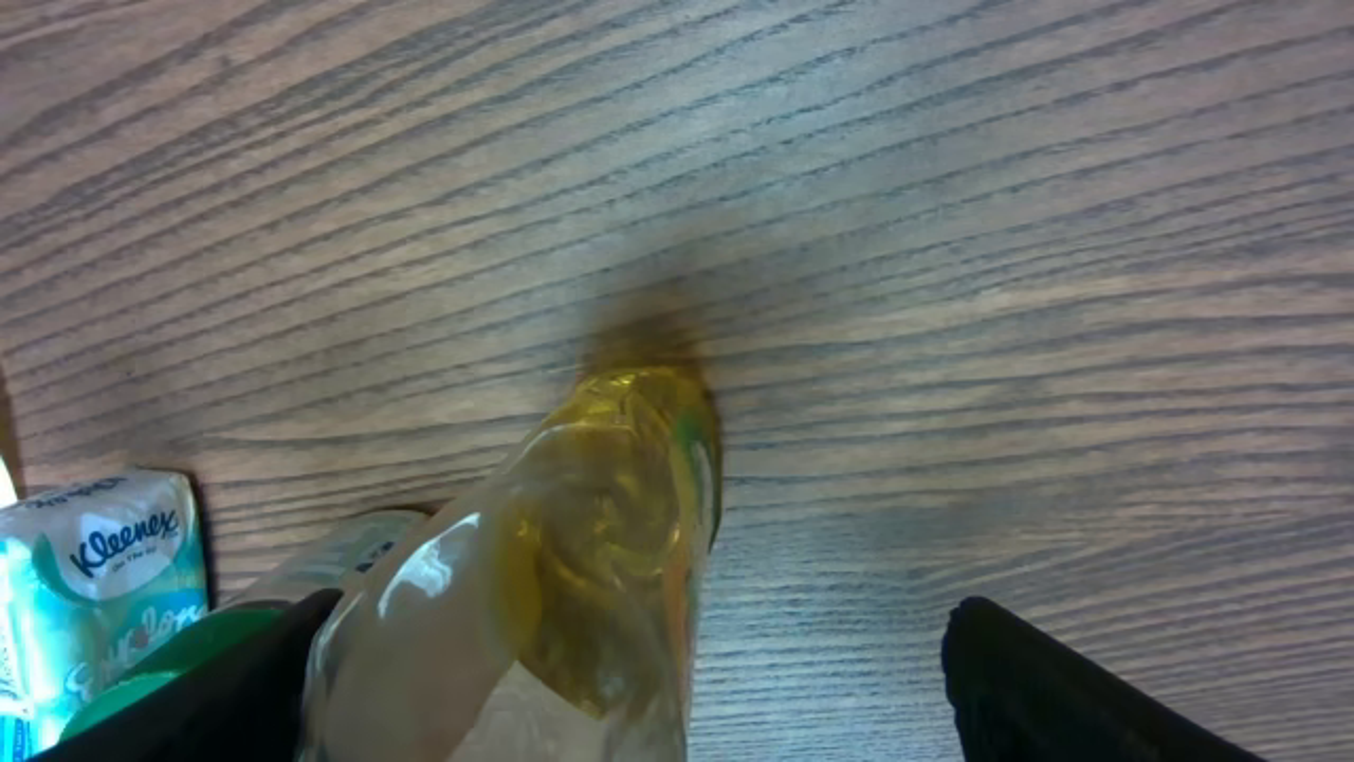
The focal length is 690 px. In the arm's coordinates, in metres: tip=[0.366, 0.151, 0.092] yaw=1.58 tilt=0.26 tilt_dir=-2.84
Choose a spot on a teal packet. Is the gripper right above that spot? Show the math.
Teal packet: at (100, 538)
Where the gripper would land: (697, 455)
Offset right in the picture ≈ -0.154 m
Offset up in the picture ≈ -0.022 m
Picture right, in the arm's axes = (cos(yaw), sin(yaw)) = (cos(1.58), sin(1.58)) = (-0.009, 1.000)
Picture up, in the arm's axes = (-sin(yaw), cos(yaw)) = (-1.000, -0.009)
Move = offset right × picture right + offset up × picture up = -0.154 × (-0.009, 1.000) + (-0.022) × (-1.000, -0.009) = (0.023, -0.154) m
Goal = tip + move = (0.366, 0.151) + (0.023, -0.154) = (0.389, -0.003) m
Distance to move = √(0.023² + (-0.154)²) = 0.156 m
Lined up (within 0.02 m)? 0.156 ≥ 0.02, so no
